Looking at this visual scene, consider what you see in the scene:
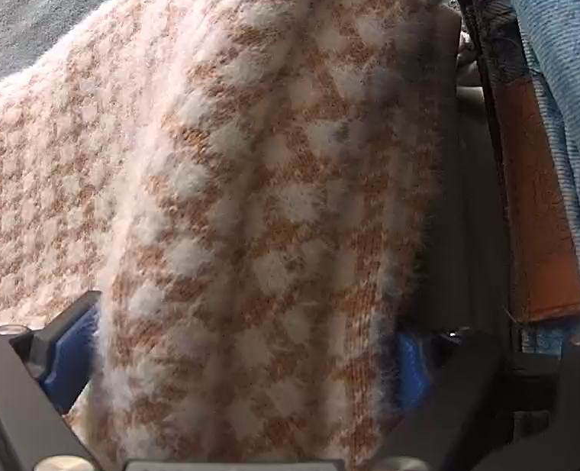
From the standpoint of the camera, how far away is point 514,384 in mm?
87

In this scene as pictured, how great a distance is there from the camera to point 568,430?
0.216 feet

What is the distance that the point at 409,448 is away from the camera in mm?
67

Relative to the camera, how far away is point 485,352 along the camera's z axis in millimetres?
91

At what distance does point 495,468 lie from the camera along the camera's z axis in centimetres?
6.1

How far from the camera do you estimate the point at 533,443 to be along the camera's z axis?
2.54 inches

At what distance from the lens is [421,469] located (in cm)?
6.3

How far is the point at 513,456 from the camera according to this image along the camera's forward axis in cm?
6.3

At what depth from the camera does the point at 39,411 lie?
0.230ft
